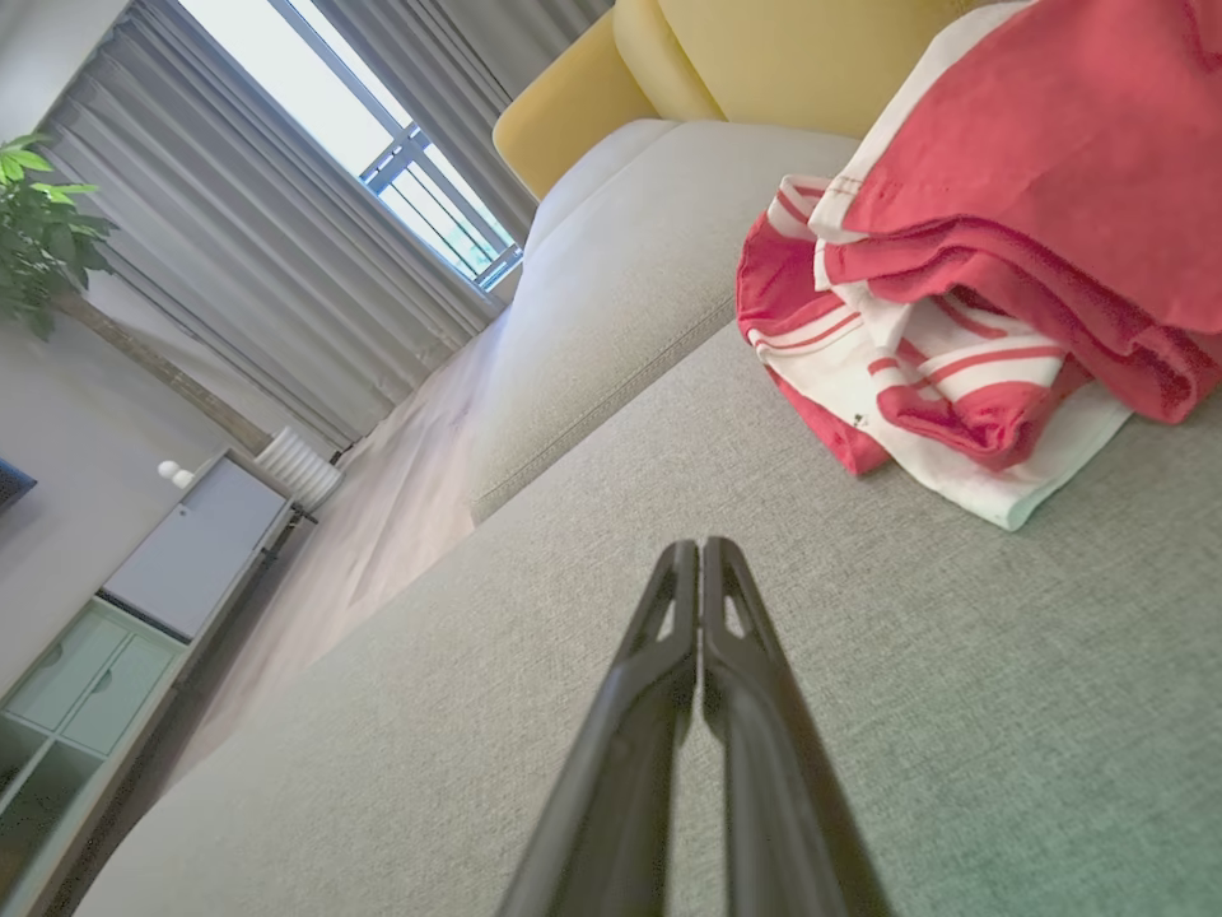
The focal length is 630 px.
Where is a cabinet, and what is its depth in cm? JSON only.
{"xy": [195, 547], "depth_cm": 227.7}
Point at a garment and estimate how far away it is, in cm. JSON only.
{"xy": [1074, 255], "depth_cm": 15.1}
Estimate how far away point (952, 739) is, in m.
0.14
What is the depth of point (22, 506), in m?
2.16
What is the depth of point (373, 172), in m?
3.25
